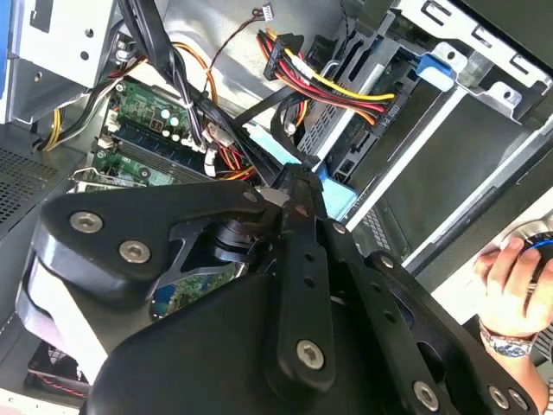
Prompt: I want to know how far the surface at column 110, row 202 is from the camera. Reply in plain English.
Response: Roughly 80 mm.

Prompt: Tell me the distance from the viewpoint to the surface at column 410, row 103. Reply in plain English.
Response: 168 mm, roughly.

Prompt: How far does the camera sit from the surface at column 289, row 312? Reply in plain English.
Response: Close to 69 mm.

